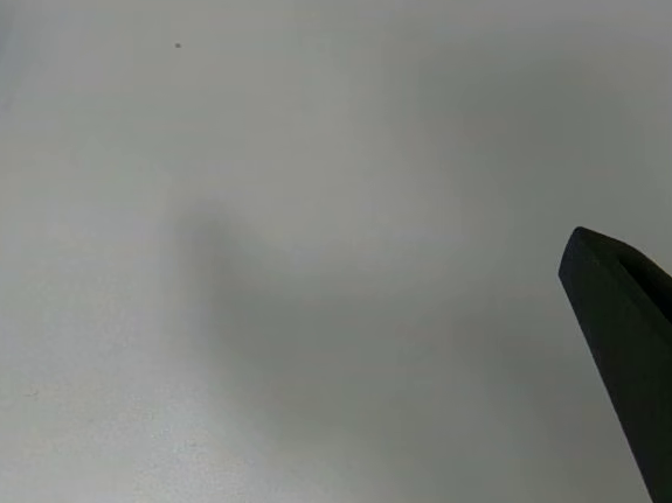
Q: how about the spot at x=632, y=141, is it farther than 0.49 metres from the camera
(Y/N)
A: N.
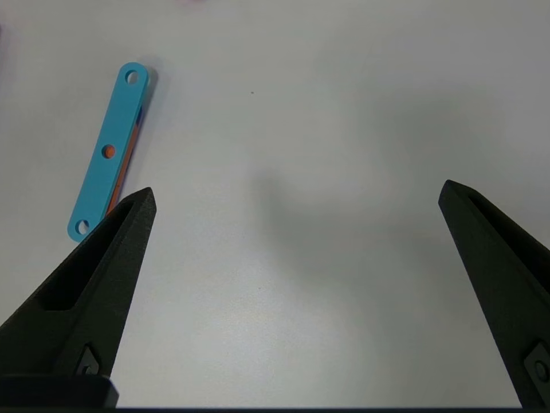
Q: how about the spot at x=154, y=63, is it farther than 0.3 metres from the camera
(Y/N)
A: N.
